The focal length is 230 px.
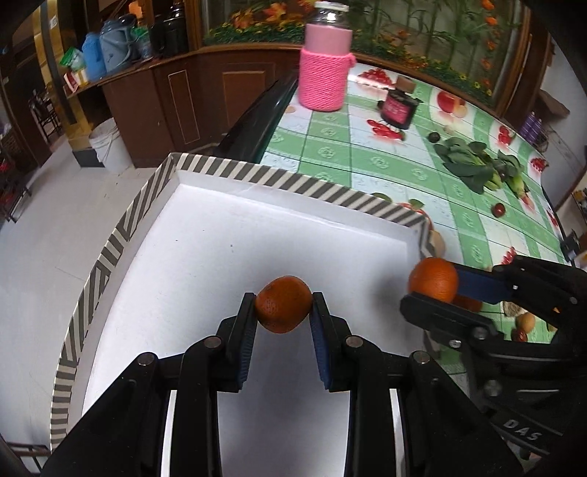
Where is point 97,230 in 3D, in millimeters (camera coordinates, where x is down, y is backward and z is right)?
(-63, -1034, -1129)

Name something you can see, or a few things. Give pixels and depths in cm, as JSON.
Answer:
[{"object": "dark jar", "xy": [398, 106], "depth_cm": 28.4}, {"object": "pink knitted jar", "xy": [325, 73], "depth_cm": 25.7}, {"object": "striped-rim tray", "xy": [286, 184], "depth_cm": 17.3}, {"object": "green checked tablecloth", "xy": [330, 147], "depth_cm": 26.2}]

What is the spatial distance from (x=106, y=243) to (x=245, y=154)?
17.0cm

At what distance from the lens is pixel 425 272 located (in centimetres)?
10.0

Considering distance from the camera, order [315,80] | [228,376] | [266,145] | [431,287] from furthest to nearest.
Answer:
[315,80]
[266,145]
[431,287]
[228,376]

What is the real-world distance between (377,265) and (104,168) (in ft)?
6.582

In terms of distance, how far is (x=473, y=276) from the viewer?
94mm

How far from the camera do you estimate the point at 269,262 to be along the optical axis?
0.163 meters

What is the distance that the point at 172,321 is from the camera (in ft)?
0.432

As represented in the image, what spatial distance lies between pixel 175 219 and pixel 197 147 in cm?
138.0

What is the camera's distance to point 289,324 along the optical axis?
0.103 meters

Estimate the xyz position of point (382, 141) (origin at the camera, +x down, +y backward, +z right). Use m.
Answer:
(-0.143, -0.281, 0.143)

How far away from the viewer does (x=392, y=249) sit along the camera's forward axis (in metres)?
0.180

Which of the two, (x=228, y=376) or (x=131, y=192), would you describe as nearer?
(x=228, y=376)

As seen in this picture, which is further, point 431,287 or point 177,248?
point 177,248

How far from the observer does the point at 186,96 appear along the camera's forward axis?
39.47 inches

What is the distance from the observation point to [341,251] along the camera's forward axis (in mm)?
174
